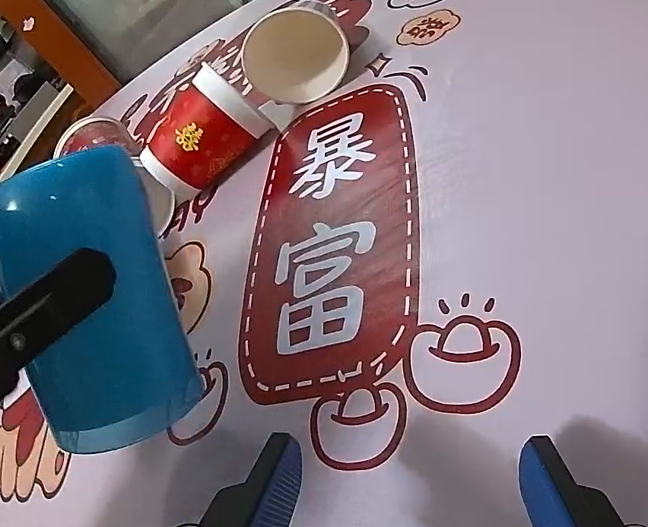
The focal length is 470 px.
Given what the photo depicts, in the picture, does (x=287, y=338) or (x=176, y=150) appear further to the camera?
(x=176, y=150)

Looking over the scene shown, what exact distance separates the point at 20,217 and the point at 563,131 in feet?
0.725

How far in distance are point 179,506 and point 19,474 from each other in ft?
0.714

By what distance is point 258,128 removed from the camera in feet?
0.992

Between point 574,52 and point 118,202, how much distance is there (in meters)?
0.243

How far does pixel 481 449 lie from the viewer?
133 millimetres

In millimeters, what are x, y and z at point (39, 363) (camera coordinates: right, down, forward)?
(-100, 29, 138)

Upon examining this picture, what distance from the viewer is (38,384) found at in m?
0.140

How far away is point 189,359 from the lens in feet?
0.541

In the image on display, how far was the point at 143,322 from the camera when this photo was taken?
5.90 inches

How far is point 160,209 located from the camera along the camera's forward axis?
321 millimetres

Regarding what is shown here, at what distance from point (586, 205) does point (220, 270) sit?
191 millimetres

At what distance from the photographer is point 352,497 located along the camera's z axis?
147mm

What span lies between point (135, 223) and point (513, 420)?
5.49 inches

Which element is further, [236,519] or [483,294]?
[483,294]

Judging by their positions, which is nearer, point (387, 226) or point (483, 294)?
point (483, 294)

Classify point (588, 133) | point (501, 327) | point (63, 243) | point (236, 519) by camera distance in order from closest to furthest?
1. point (236, 519)
2. point (63, 243)
3. point (501, 327)
4. point (588, 133)

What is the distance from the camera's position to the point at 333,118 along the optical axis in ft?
0.964

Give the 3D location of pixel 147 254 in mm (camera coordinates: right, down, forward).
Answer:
(-60, -5, 152)

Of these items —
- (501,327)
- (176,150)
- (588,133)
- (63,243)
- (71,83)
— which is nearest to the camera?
(63,243)

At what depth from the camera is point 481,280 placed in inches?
6.66

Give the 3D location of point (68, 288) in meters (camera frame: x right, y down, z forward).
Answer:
(-0.078, 0.005, 0.125)

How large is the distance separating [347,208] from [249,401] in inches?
4.10
